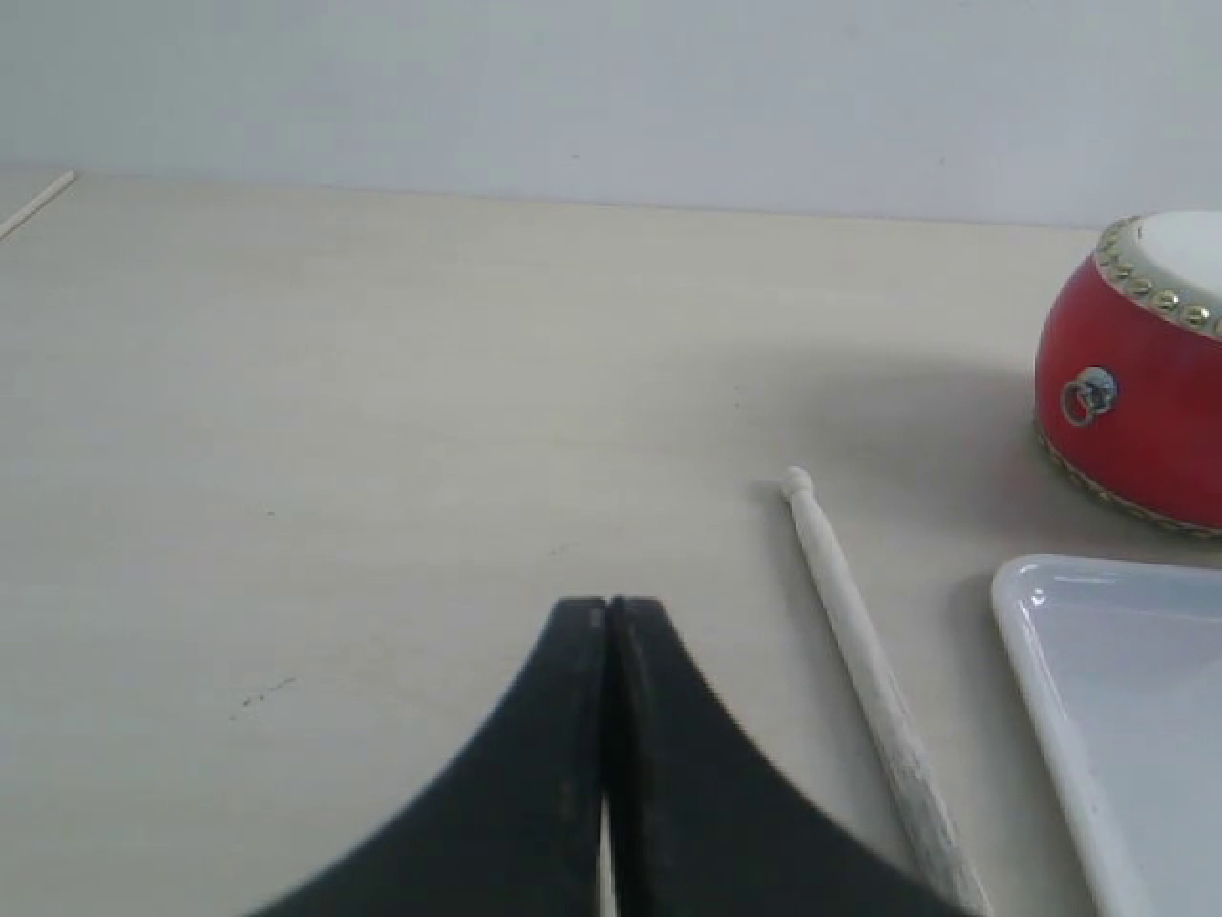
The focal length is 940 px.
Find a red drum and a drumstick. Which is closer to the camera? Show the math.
Red drum: pixel (1131, 344), depth ≈ 39.4 cm
Drumstick: pixel (930, 830), depth ≈ 28.9 cm
Compare the depths: 28.9 < 39.4
Answer: drumstick
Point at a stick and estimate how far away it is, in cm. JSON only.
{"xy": [65, 180], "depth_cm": 67.1}
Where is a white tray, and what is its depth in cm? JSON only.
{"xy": [1114, 644], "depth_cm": 36.0}
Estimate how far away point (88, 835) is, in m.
0.280
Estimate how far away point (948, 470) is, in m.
0.448
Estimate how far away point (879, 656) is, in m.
0.348
